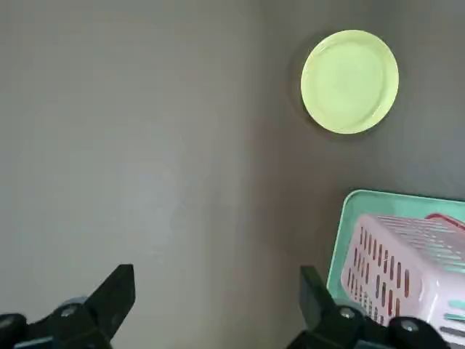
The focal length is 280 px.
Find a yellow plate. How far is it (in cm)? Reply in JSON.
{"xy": [349, 80], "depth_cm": 53.4}
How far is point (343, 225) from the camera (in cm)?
58.4
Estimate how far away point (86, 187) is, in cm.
55.1
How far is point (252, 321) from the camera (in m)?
0.616
